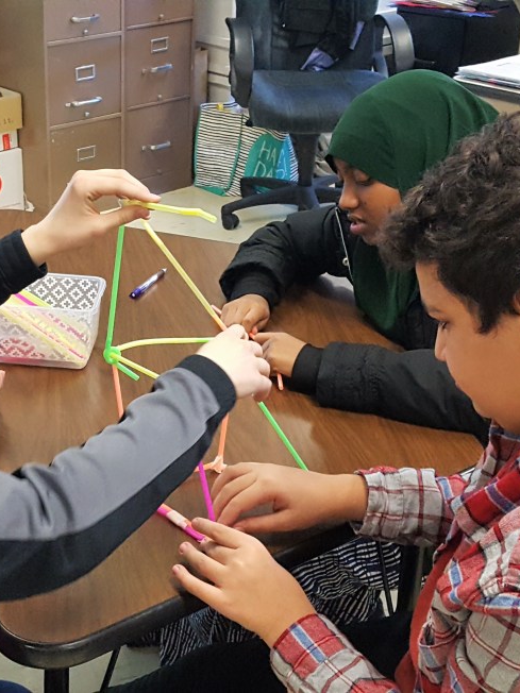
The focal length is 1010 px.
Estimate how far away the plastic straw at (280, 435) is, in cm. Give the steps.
Edges: (259, 402), (304, 470)
Real size across the line of sight: about 10.7 cm
Size in pixels = sqrt((304 - 259)^2 + (470 - 402)^2) = 82 px
Distance = focal length * real size / size in pixels = 1010 * 10.7 / 82 = 131.8 cm
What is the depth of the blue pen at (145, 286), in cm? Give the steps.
Edges: (130, 298), (167, 269)
Real size across the line of sight: about 8.1 cm
Size in pixels = sqrt((167 - 130)^2 + (298 - 269)^2) = 47 px
Distance = focal length * real size / size in pixels = 1010 * 8.1 / 47 = 174.1 cm
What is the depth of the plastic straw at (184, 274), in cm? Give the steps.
Edges: (143, 219), (227, 329)
Real size across the line of sight: about 21.1 cm
Size in pixels = sqrt((227 - 143)^2 + (329 - 219)^2) = 138 px
Distance = focal length * real size / size in pixels = 1010 * 21.1 / 138 = 154.4 cm
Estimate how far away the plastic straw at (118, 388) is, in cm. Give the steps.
Edges: (113, 365), (121, 417)
Real size across the line of sight: about 7.3 cm
Size in pixels = sqrt((121 - 113)^2 + (417 - 365)^2) = 53 px
Distance = focal length * real size / size in pixels = 1010 * 7.3 / 53 = 139.1 cm
